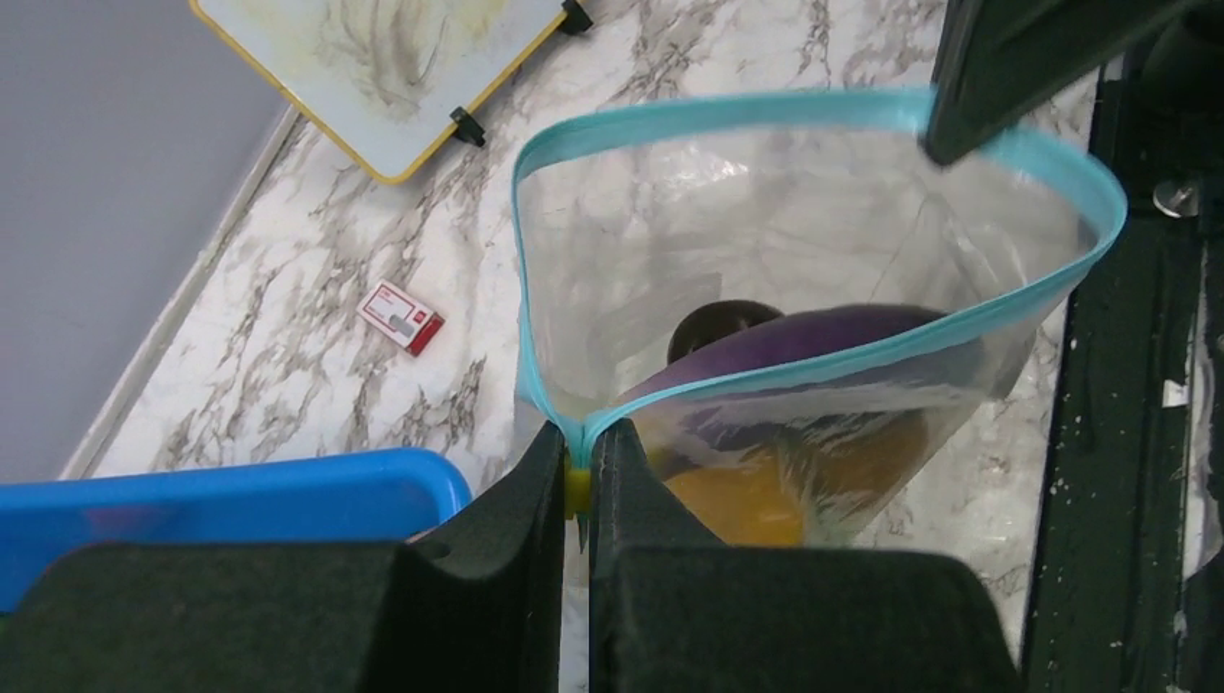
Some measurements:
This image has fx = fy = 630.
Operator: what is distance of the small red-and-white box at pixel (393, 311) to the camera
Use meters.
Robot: Around 0.506 m.
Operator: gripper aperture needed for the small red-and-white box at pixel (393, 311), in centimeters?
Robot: Around 3.7 cm.
